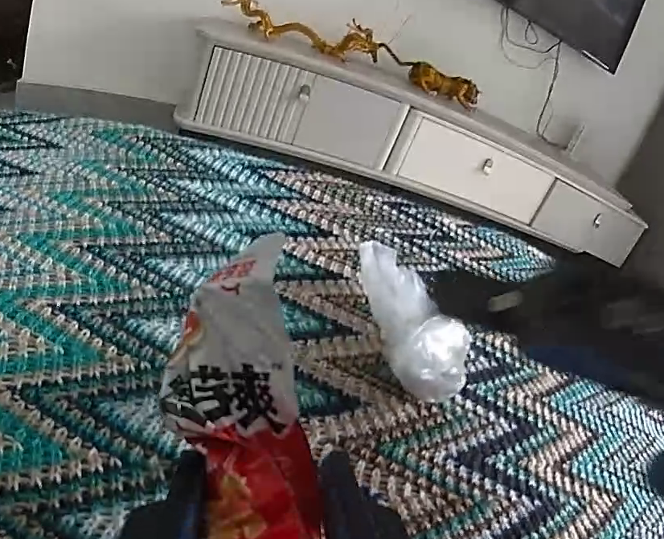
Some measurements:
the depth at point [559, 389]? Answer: 25.3 centimetres
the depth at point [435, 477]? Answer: 17.0 centimetres
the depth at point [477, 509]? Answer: 16.5 centimetres
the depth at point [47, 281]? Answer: 17.6 centimetres
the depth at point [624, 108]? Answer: 177.9 centimetres
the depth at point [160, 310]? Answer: 18.8 centimetres
